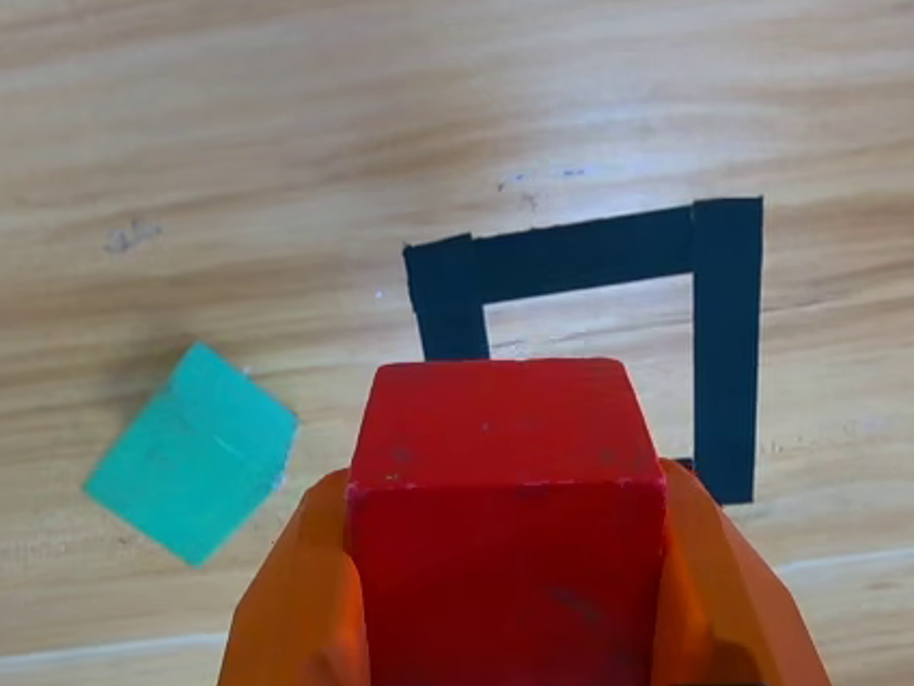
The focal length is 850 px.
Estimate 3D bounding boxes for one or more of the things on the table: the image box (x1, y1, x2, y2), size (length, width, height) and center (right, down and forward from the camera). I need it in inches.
teal cube: [84, 345, 297, 565]; [1.7, 1.6, 1.6]; [-3.0, 1.2, 9.8] in

